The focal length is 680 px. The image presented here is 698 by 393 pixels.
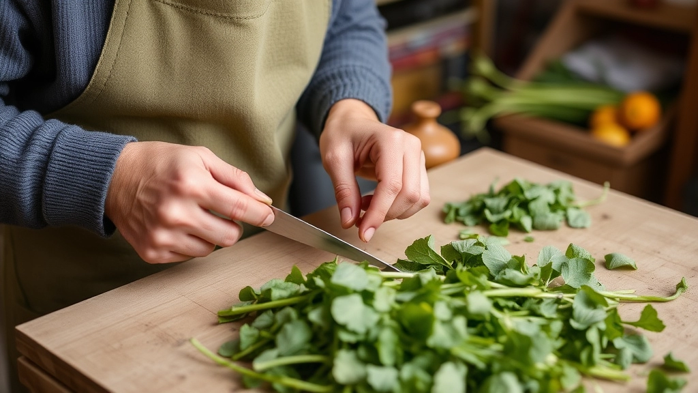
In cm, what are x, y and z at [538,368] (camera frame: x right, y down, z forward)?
(19, 17, 67)

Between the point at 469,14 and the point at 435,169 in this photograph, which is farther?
the point at 469,14

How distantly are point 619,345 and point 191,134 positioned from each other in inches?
25.6

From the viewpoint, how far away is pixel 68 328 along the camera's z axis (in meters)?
0.80

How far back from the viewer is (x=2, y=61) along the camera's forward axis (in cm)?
88

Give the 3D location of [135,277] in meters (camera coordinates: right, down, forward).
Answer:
(-0.34, 0.13, 1.09)

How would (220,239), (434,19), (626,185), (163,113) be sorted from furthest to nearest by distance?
(434,19)
(626,185)
(163,113)
(220,239)

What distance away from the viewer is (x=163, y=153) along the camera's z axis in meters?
0.81

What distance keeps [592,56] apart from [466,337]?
207 centimetres

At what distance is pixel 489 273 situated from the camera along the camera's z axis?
2.75 feet

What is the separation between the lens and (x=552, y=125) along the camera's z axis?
2291 millimetres

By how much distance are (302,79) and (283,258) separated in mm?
319

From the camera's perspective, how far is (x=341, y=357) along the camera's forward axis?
25.7 inches

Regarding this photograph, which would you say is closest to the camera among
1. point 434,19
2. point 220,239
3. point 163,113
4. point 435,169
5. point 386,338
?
point 386,338

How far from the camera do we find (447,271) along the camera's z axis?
0.85 meters

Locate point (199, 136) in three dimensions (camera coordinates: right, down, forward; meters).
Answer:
(-0.22, -0.09, 1.02)

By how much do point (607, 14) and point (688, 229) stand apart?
1553 mm

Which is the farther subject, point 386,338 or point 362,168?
point 362,168

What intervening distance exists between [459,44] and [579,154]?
2.81ft

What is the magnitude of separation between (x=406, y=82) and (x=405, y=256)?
1.77m

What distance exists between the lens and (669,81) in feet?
7.66

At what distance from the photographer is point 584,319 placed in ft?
2.42

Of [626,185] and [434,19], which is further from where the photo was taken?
[434,19]
